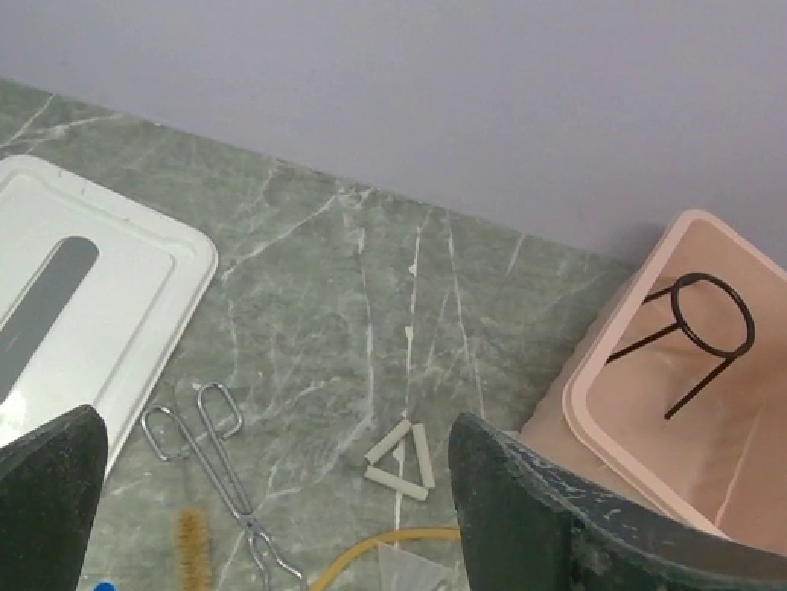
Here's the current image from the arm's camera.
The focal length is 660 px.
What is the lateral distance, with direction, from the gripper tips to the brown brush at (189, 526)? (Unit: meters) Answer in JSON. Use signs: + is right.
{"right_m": -0.080}
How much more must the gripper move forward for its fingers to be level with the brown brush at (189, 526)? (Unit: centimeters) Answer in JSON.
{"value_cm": 12.3}
